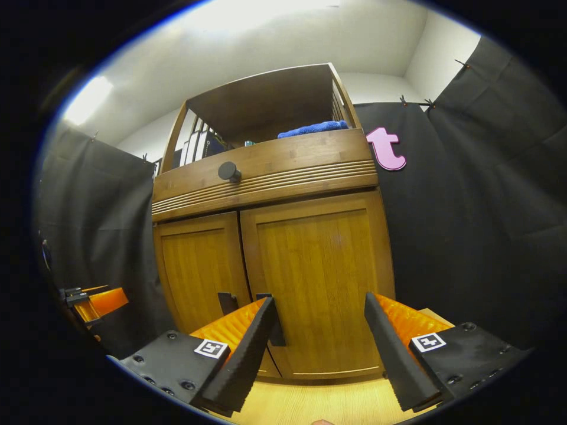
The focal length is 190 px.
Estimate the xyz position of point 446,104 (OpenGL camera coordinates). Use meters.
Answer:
(0.916, 0.757, -0.611)

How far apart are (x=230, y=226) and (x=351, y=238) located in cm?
23.0

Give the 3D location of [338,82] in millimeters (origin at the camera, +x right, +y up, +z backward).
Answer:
(143, 450, -427)

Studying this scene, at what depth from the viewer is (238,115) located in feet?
2.449

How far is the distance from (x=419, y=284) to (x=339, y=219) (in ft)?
2.927

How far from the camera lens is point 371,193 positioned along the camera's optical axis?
1.013ft

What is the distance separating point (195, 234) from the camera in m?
0.381

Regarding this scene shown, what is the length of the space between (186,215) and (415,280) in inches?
43.00

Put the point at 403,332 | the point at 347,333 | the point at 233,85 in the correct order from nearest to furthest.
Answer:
1. the point at 403,332
2. the point at 347,333
3. the point at 233,85

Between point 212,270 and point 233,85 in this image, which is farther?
point 233,85

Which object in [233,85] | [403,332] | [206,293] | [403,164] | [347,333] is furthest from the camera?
[403,164]

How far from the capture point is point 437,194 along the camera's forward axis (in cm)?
79.5

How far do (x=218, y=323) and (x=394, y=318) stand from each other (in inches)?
4.48

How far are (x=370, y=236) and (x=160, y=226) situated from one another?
0.467m

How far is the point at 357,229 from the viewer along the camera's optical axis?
308 millimetres

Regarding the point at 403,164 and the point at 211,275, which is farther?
the point at 403,164

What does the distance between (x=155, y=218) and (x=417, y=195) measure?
114.5cm

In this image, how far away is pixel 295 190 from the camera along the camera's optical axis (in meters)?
0.336

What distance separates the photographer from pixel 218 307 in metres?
0.346

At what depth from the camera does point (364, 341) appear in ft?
0.876

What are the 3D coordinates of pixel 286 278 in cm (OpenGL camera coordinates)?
(0.2, -13.6, -32.5)

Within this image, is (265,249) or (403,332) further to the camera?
(265,249)

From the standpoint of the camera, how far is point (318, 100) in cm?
64.7
